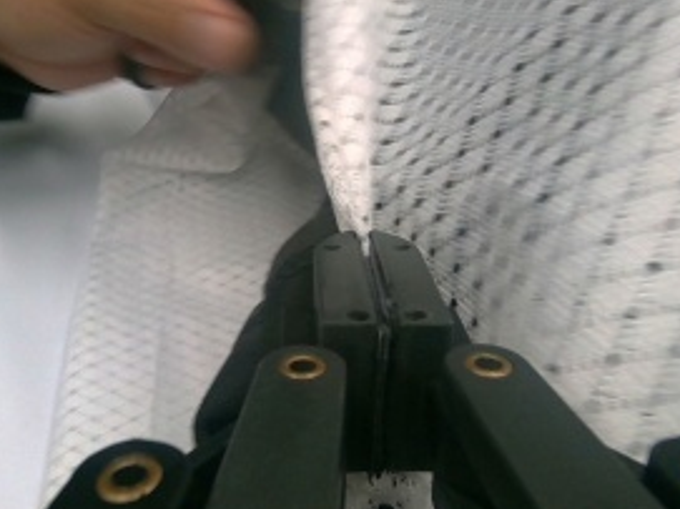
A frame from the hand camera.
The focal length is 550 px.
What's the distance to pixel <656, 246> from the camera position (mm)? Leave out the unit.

107

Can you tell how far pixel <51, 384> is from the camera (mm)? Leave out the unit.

200

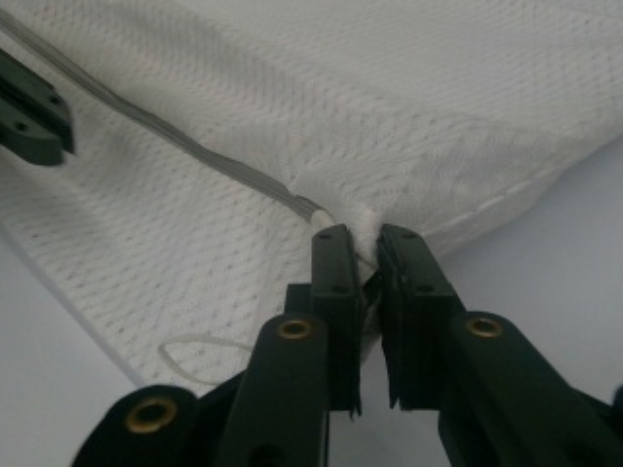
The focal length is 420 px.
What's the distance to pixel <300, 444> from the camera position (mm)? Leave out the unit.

49

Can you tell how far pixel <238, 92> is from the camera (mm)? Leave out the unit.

208

